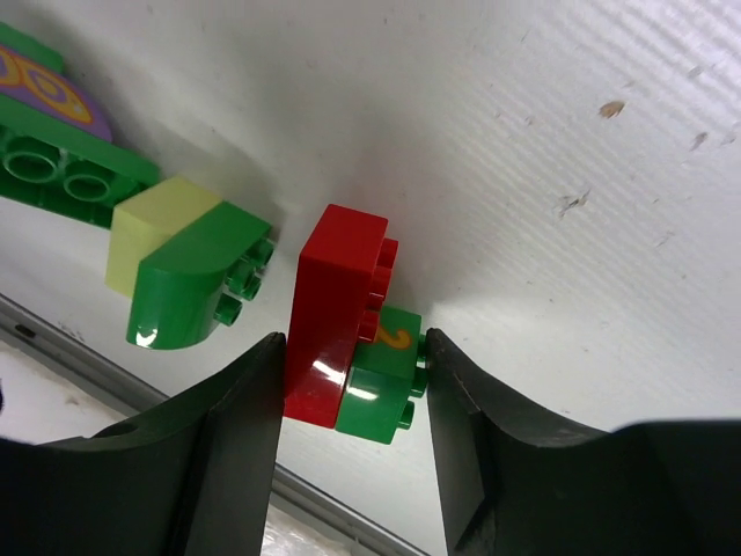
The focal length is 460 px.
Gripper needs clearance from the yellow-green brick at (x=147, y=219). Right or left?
right
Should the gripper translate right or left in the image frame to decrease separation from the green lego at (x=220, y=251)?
left
